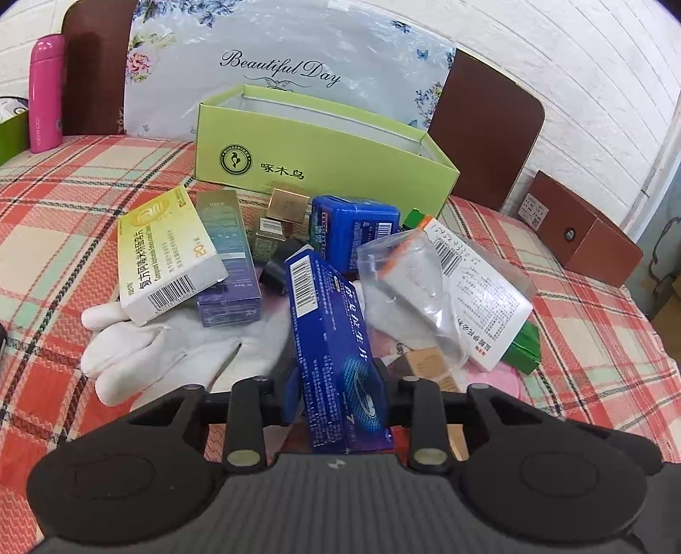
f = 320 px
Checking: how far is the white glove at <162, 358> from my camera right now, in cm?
15.7
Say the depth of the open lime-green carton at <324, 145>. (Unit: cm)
28.7
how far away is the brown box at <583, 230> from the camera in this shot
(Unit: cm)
40.0
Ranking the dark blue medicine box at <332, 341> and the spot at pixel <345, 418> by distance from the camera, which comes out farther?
dark blue medicine box at <332, 341>
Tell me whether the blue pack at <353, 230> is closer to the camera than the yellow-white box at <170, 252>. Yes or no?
no
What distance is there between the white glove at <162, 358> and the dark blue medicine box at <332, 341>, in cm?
9.9
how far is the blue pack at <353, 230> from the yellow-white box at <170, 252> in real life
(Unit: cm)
12.8
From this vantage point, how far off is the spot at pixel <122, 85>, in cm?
32.8
